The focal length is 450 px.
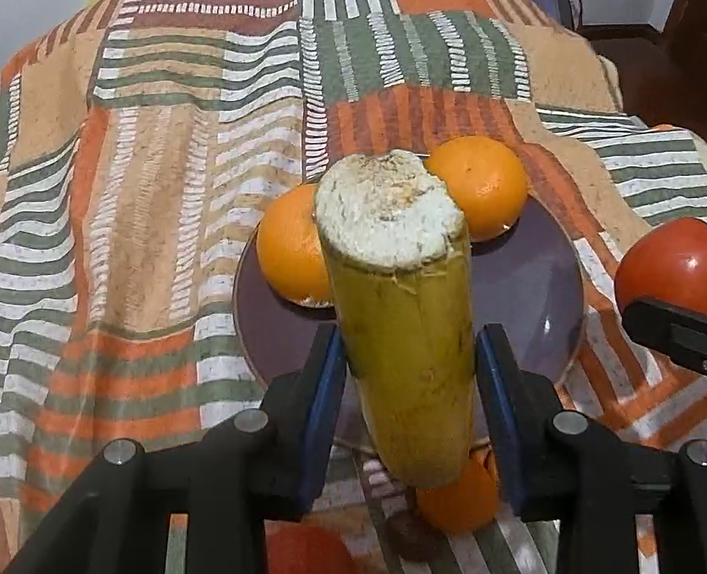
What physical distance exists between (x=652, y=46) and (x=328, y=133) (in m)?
2.050

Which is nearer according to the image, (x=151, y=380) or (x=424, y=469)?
(x=424, y=469)

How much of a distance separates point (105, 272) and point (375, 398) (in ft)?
0.647

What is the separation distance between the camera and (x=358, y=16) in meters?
0.383

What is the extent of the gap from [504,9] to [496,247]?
0.341 m

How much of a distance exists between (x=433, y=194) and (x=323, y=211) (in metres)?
0.023

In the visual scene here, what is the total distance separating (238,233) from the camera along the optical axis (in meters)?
0.263

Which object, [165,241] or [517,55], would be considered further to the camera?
[517,55]

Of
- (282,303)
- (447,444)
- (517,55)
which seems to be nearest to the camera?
(447,444)

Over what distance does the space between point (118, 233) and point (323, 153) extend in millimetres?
154

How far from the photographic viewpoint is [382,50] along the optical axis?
35.5 cm

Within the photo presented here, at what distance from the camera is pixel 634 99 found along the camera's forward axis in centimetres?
128.3

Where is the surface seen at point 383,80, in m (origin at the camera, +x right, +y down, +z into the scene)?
(0.022, -0.167, 0.338)

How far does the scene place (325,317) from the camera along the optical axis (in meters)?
0.244

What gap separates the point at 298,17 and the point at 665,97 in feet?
5.335

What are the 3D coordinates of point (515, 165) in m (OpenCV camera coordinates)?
(0.092, -0.068, 0.237)

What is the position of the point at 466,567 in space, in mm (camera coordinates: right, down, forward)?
(44, 126, 168)

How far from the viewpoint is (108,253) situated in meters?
0.242

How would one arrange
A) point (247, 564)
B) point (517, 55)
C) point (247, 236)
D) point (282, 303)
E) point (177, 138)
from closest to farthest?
point (247, 564) < point (282, 303) < point (247, 236) < point (177, 138) < point (517, 55)

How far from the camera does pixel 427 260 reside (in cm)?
8.5

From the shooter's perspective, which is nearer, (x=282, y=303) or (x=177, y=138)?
(x=282, y=303)

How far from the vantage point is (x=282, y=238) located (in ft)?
0.710

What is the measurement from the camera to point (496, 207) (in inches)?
9.13
